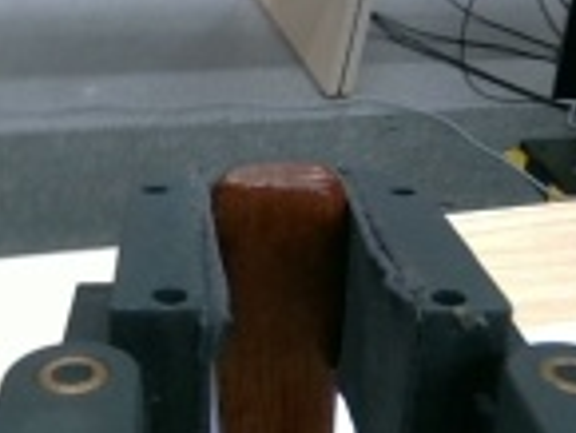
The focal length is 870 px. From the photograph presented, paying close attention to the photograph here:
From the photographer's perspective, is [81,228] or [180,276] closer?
[180,276]

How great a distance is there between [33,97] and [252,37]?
23.22 inches

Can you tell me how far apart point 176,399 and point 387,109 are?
5.936 feet

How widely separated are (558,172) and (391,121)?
340 mm

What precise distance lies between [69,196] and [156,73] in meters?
0.489

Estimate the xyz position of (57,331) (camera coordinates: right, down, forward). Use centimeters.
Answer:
(-9.4, 4.7, 34.4)

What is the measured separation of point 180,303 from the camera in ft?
0.240

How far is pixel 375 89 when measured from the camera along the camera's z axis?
6.295 ft

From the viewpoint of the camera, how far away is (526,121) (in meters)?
1.900

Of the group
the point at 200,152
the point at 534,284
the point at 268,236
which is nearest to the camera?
the point at 268,236

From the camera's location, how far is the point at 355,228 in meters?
0.086

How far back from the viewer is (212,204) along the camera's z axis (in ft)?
0.304

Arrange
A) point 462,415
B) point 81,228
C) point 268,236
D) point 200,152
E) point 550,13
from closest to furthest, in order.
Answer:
point 462,415, point 268,236, point 81,228, point 200,152, point 550,13

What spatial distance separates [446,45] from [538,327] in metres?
1.817

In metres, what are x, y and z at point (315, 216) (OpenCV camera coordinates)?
(0.003, 0.000, 0.089)

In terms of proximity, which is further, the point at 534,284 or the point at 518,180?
the point at 518,180

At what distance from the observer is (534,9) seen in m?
2.312

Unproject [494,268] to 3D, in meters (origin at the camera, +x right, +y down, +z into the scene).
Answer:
(0.097, 0.024, 0.425)

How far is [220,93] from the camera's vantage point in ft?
5.931

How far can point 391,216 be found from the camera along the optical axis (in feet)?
0.279

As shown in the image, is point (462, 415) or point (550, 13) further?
point (550, 13)

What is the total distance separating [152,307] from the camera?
7.2 centimetres
